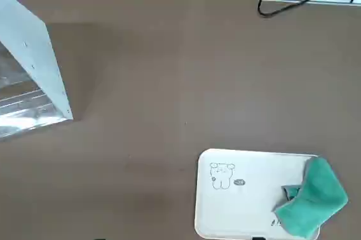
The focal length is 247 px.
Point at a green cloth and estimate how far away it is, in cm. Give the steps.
Position in the image: (313, 199)
Endpoints: (280, 224), (335, 175)
Apparent size = √((335 - 280)² + (224 - 175)²) = 74 px
True size ≈ 17.1 cm
Depth = focal length × true size / apparent size = 247 × 17.1 / 74 = 57.1 cm
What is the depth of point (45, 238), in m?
0.606
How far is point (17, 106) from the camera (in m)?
0.584
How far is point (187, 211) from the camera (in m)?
0.603
